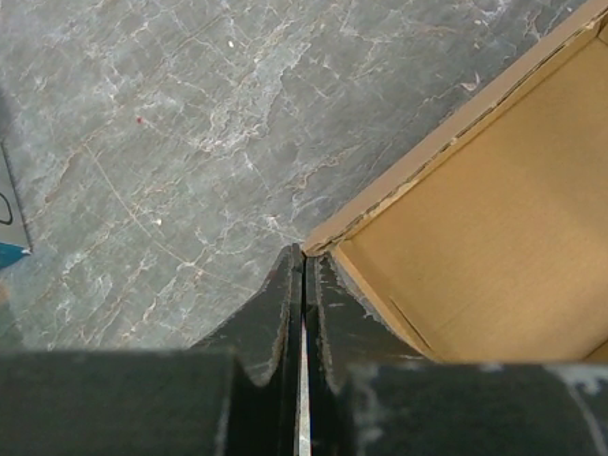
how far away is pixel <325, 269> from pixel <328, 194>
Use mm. 199 mm
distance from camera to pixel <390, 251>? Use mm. 307 mm
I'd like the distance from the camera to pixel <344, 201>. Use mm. 320 mm
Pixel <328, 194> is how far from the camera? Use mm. 322 mm
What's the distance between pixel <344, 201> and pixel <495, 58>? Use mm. 125 mm
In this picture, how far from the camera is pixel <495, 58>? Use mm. 312 mm
